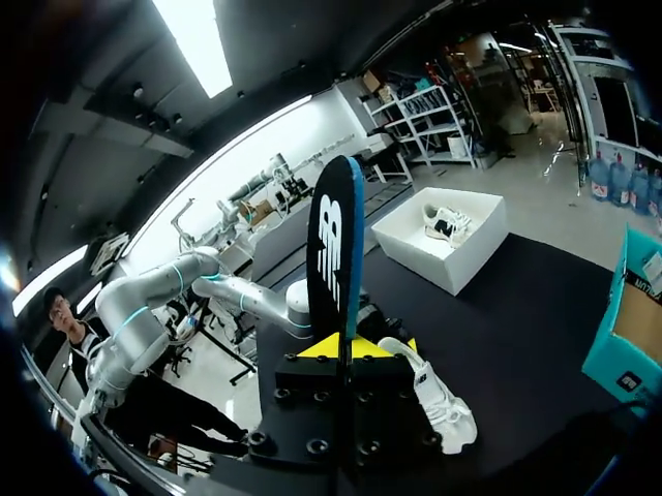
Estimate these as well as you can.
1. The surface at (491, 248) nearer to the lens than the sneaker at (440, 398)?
no
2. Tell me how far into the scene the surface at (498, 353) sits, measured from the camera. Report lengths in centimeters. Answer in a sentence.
From where the picture was taken, the surface at (498, 353) is about 34.4 centimeters away.
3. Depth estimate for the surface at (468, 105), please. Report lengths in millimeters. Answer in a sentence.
The estimated depth of the surface at (468, 105) from the camera is 2206 millimeters.
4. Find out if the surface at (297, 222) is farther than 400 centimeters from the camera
no
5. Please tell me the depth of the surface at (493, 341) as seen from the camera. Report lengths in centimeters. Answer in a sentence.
Along the camera's viewing axis, the surface at (493, 341) is 37.1 centimeters out.
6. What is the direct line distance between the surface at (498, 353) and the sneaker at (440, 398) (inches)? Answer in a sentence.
The real-world distance between the surface at (498, 353) and the sneaker at (440, 398) is approximately 7.2 inches.
